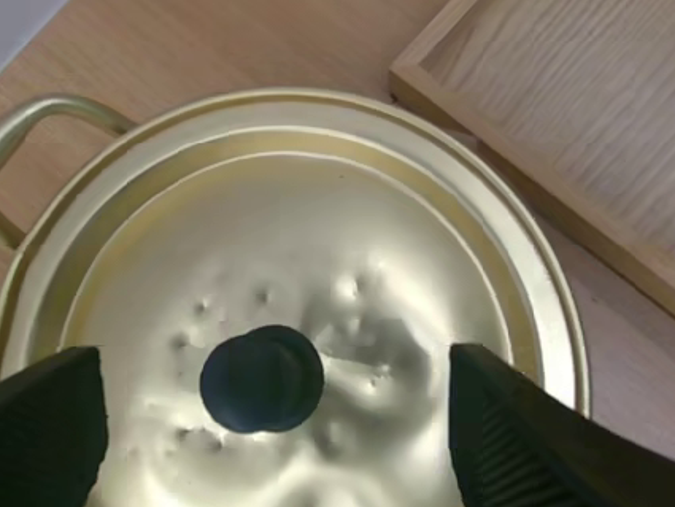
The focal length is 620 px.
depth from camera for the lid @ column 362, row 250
Close to 18 cm.
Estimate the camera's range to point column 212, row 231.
Around 19 cm.
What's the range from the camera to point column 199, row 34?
Somewhere near 27 cm.
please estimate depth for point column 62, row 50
Around 28 cm.
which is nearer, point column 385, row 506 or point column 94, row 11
Point column 385, row 506, I think.
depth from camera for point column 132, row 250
Roughly 19 cm.
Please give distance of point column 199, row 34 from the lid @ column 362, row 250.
I'd say 15 cm.
